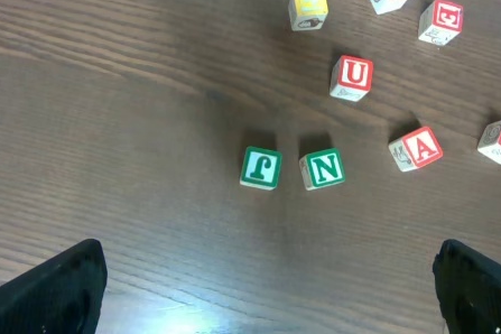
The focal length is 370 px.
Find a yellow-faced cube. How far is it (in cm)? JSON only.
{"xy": [307, 7], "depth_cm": 34.6}
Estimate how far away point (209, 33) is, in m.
0.362
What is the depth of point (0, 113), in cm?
32.4
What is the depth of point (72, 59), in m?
0.342
